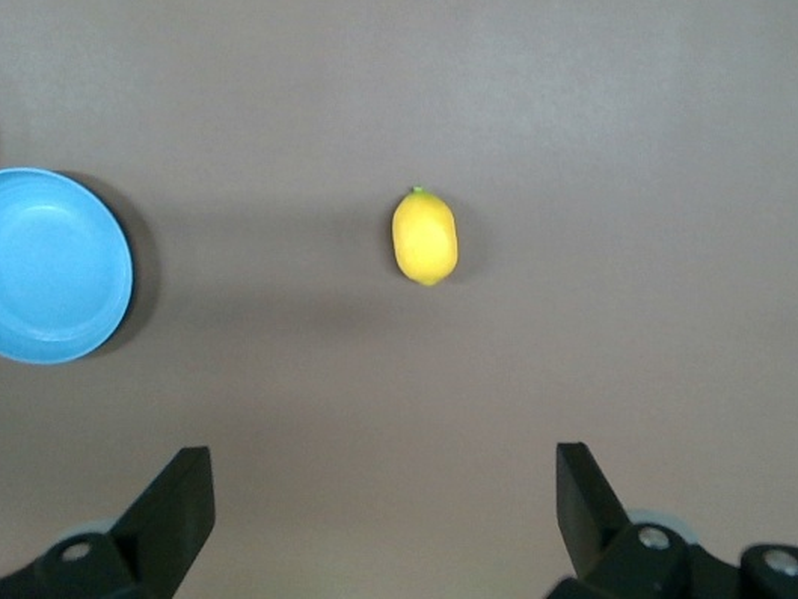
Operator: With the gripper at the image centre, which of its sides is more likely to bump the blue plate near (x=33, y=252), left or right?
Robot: left
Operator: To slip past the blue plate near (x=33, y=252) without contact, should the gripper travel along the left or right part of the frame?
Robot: right
